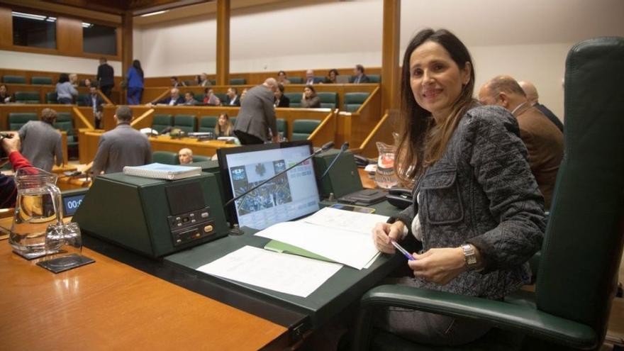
**Question:** How far would I have to move to get from the spiral notebook at pixel (x=162, y=171) to the papers on desk at pixel (x=272, y=270) in a straight line? I need it in metres. Roughly is fine. Return JSON.
**Answer:** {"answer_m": 0.4}

**Question:** How far would I have to move to get from the glass carafe at pixel (x=35, y=210) to the point at (x=465, y=254) in a straight line? I need it in metres. Roughly is fine. Return JSON.
**Answer:** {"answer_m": 1.0}

**Question:** How far would I have to move to get from the point at (x=168, y=198) to the computer monitor at pixel (x=275, y=191) in a straight line? I need it in metres. Roughly is fine. Return JSON.
**Answer:** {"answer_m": 0.5}

**Question:** How far would I have to move to get from the point at (x=617, y=89) to the point at (x=242, y=198) in a straight line? I need it in metres. Roughly is fine. Return JSON.
**Answer:** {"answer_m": 1.0}

**Question:** Which lies at the greater depth: the papers on desk at pixel (x=272, y=270) or the computer monitor at pixel (x=275, y=191)? Return JSON.
**Answer:** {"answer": "computer monitor"}

**Question:** Check: the spiral notebook at pixel (x=162, y=171) nearer than 3 metres to camera? Return JSON.
**Answer:** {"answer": true}

